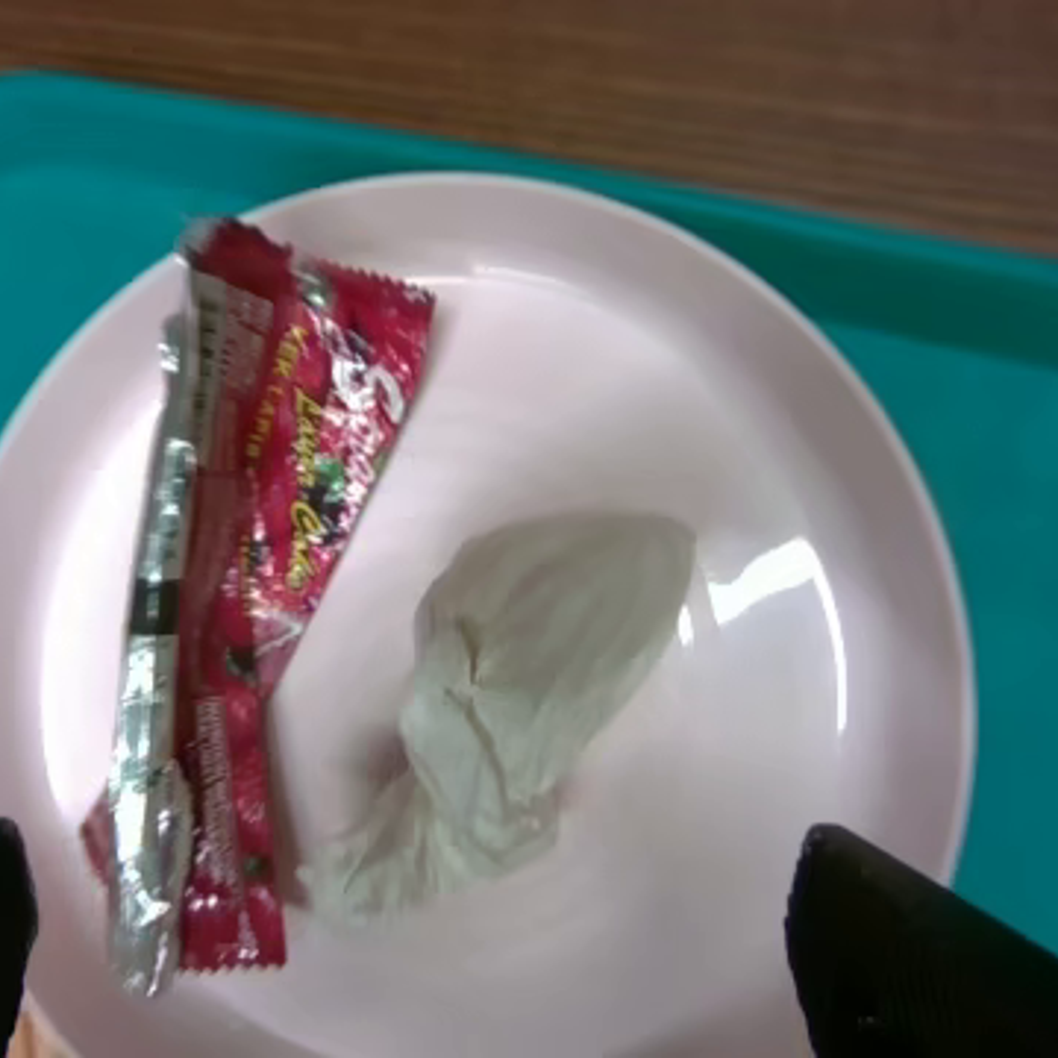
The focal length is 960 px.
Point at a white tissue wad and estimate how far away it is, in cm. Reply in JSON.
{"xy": [521, 706], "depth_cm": 17.8}
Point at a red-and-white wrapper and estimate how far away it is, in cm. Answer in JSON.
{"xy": [233, 589], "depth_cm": 18.0}
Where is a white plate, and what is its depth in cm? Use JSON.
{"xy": [739, 442], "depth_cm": 16.8}
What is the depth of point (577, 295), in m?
0.18
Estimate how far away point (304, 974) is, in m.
0.18
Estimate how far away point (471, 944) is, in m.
0.17
